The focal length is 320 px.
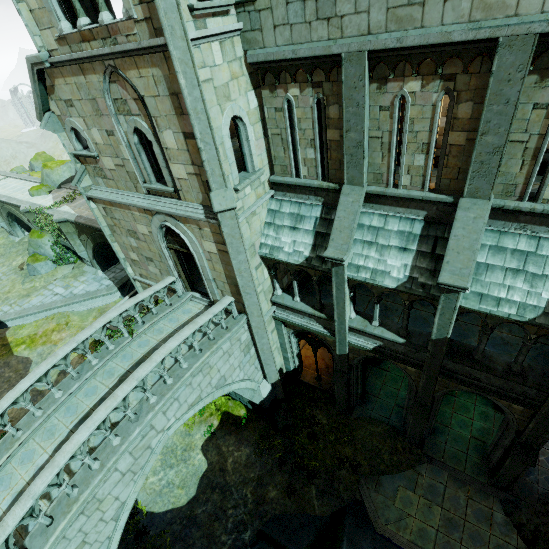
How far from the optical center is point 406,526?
11969mm

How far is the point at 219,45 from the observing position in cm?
810

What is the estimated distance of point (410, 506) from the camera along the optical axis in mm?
12370

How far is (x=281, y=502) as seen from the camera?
13413 millimetres

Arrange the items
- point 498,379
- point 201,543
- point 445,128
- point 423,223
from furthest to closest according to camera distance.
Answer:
point 201,543 > point 498,379 > point 423,223 > point 445,128

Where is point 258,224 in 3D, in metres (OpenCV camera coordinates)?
(-0.56, -1.80, 11.43)

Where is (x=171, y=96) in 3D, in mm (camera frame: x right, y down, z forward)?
(-2630, -4566, 8186)

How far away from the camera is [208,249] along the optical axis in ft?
36.8

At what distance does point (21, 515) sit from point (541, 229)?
13.6 metres

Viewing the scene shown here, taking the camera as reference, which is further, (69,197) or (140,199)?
(69,197)

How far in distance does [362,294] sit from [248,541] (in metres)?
10.8

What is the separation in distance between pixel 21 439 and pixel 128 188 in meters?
8.61

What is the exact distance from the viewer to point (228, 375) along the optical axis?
1262cm

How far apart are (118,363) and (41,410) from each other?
2.42 meters

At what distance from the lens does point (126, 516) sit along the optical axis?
9.72 metres

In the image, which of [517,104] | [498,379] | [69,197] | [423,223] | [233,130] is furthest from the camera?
[69,197]

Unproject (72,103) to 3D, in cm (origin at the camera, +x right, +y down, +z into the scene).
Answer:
(-664, -564, 1060)

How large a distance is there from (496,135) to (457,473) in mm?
12819

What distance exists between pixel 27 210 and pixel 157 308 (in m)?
19.9

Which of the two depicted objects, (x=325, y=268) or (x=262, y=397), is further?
(x=262, y=397)

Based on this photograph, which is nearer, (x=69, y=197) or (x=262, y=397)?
(x=262, y=397)

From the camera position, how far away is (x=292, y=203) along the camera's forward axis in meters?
11.2

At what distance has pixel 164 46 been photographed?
730cm
